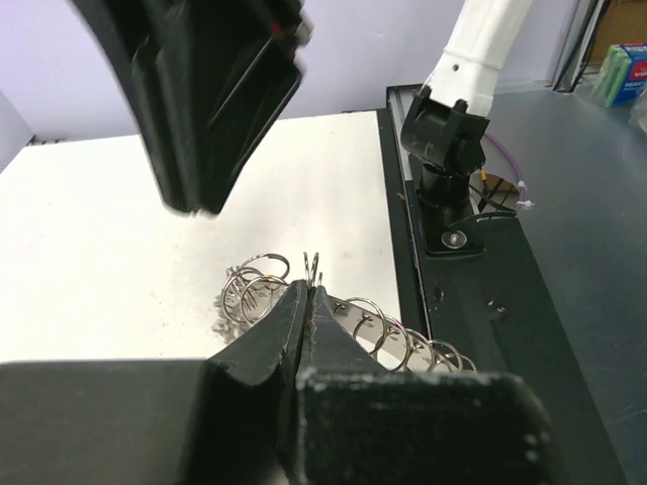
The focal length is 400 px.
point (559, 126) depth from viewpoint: 61.7 centimeters
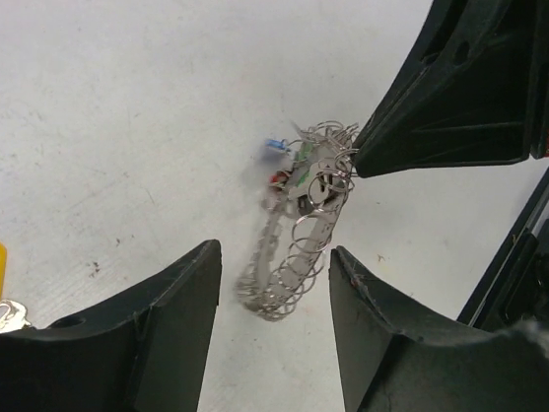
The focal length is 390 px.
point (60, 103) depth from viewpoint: 32.7 centimeters
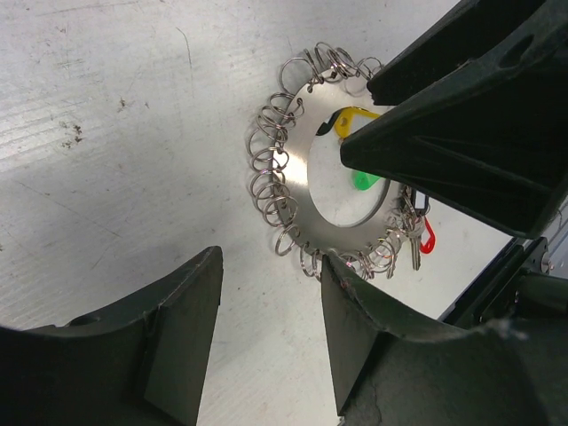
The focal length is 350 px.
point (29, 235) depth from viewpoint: 15.0 centimeters
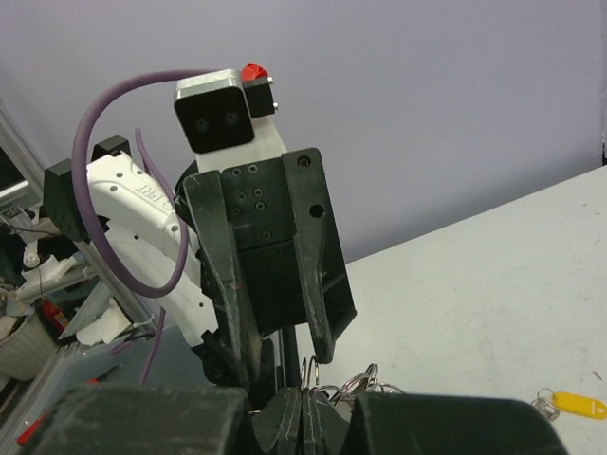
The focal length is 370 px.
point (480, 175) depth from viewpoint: 76.8 centimeters
